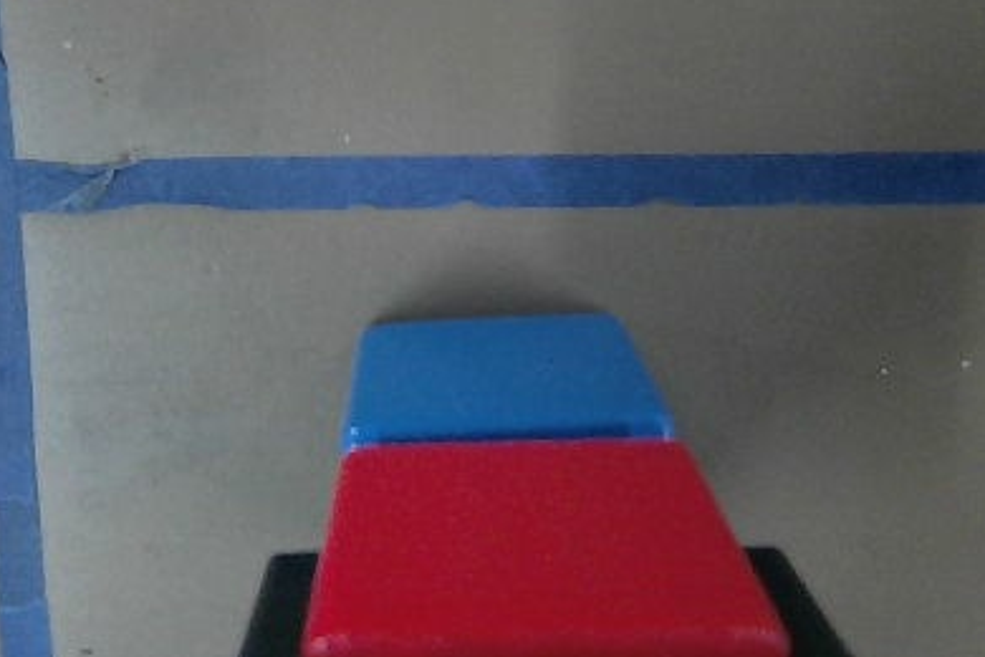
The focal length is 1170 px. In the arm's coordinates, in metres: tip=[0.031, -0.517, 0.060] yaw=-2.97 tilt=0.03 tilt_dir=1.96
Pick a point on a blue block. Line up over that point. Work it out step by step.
Blue block: pixel (501, 377)
Where the gripper would land: (523, 612)
Error right in the image ≈ 0.000 m
Error up in the image ≈ 0.022 m
Image right, in the arm's axes = (cos(yaw), sin(yaw)) = (cos(-2.97), sin(-2.97)) = (-0.985, -0.171)
Image up, in the arm's axes = (-sin(yaw), cos(yaw)) = (0.171, -0.985)
Move = error right × image right + error up × image up = 0.000 × (-0.985, -0.171) + 0.022 × (0.171, -0.985) = (0.004, -0.022) m
New position = tip + move = (0.031, -0.517) + (0.004, -0.022) = (0.035, -0.539) m
Length of the move = √(0.004² + (-0.022)²) = 0.022 m
Lined up already (within 0.02 m)? 0.022 ≥ 0.02, so no
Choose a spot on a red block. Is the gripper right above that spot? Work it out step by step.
Red block: pixel (541, 617)
Where the gripper would land: (523, 612)
Error right in the image ≈ -0.001 m
Error up in the image ≈ 0.018 m
Image right, in the arm's axes = (cos(yaw), sin(yaw)) = (cos(-2.97), sin(-2.97)) = (-0.985, -0.171)
Image up, in the arm's axes = (-sin(yaw), cos(yaw)) = (0.171, -0.985)
Move = error right × image right + error up × image up = -0.001 × (-0.985, -0.171) + 0.018 × (0.171, -0.985) = (0.004, -0.018) m
New position = tip + move = (0.031, -0.517) + (0.004, -0.018) = (0.035, -0.535) m
Length of the move = √(0.004² + (-0.018)²) = 0.018 m
Lined up (within 0.02 m)? 0.018 < 0.02, so yes
